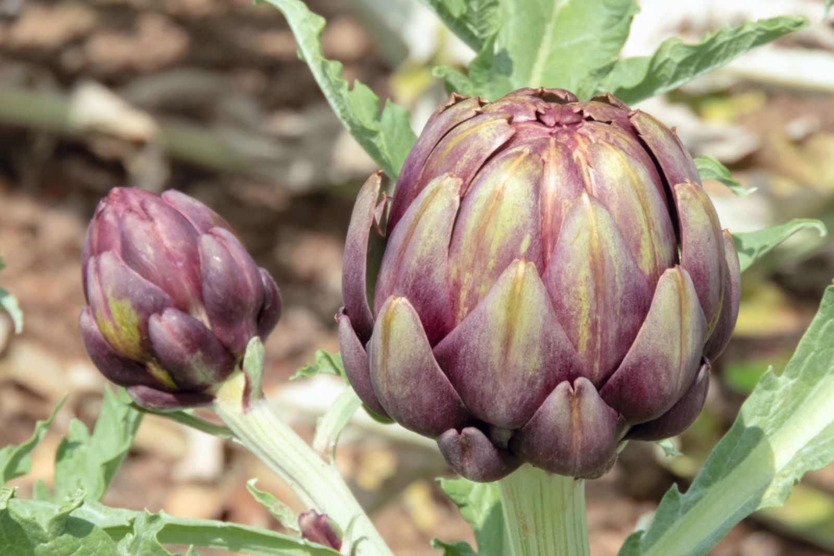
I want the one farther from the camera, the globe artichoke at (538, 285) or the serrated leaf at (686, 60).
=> the serrated leaf
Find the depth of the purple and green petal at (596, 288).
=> 0.372 metres
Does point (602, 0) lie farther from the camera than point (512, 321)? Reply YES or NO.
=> YES
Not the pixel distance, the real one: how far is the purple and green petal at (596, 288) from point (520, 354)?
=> 0.023 metres
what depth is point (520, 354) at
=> 0.373 metres
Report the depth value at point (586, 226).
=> 0.370 metres
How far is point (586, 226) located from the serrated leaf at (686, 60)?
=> 0.140 metres
